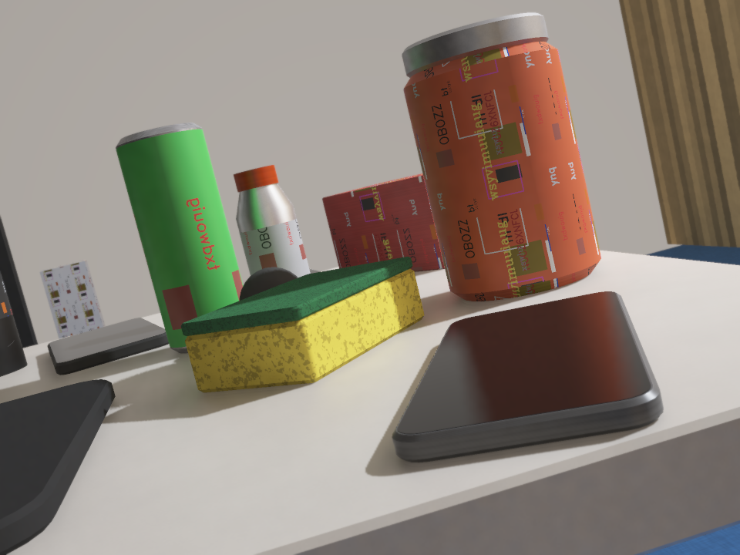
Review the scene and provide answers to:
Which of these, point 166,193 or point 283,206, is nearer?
point 166,193

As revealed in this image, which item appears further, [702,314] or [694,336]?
[702,314]

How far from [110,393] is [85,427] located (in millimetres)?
76

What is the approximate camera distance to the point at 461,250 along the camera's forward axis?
44.7 centimetres

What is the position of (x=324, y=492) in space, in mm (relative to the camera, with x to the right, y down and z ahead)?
(-12, 57, 229)

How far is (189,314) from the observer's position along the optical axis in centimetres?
50.8

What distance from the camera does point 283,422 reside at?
0.308m

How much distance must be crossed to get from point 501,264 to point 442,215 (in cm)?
4.3

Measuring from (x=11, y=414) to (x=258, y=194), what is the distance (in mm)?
249

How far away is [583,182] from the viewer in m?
0.449

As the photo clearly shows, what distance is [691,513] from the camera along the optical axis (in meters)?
0.216

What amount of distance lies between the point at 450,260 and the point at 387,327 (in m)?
0.068

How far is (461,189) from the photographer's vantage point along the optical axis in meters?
0.436

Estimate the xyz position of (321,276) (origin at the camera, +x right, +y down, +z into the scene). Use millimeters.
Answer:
(-26, -1, 447)

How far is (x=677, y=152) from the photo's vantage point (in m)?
5.275

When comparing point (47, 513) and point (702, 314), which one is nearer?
point (47, 513)

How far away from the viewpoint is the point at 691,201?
5269 millimetres
